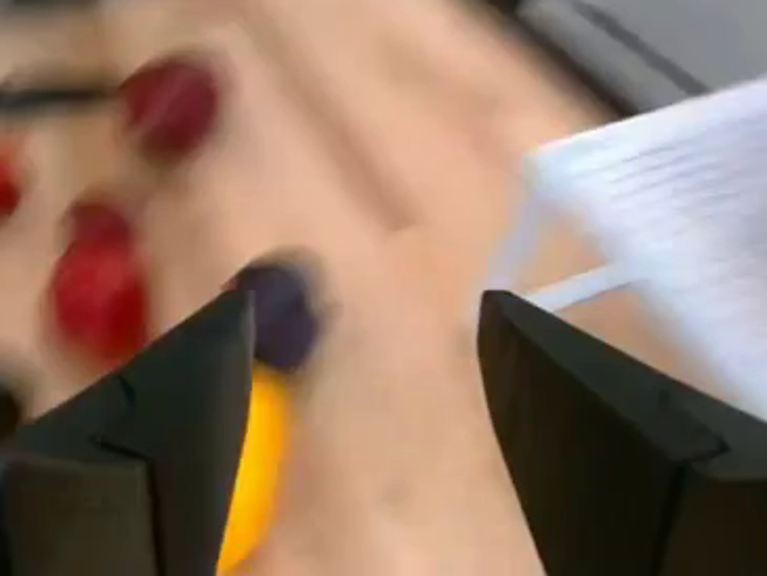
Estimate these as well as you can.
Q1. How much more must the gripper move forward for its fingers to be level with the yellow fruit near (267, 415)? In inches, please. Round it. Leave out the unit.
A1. 6

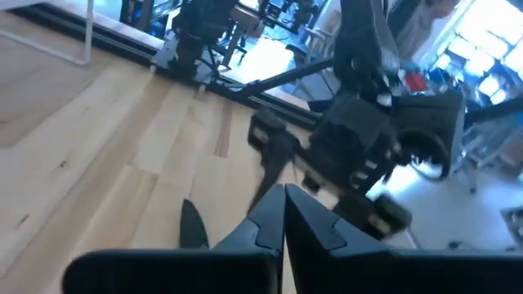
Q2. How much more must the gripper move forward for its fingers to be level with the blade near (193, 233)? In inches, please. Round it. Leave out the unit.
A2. 6

